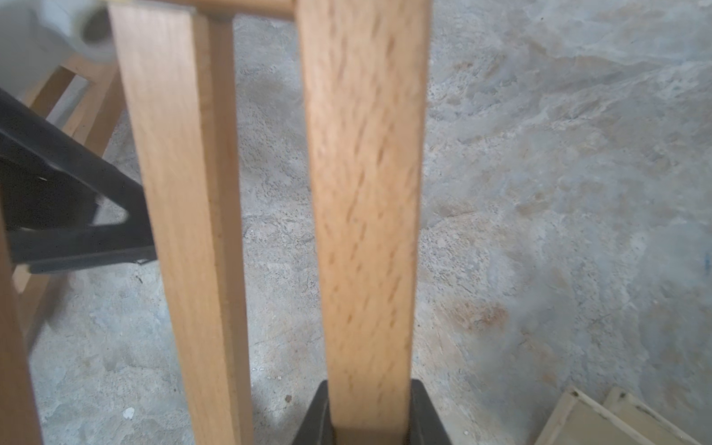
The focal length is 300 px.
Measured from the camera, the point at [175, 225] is 67 mm away.
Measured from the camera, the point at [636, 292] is 141 mm away.
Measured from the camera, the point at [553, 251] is 157 mm away.
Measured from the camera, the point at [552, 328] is 148 mm away.
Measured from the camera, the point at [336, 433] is 71 mm away.
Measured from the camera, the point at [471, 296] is 164 mm away.
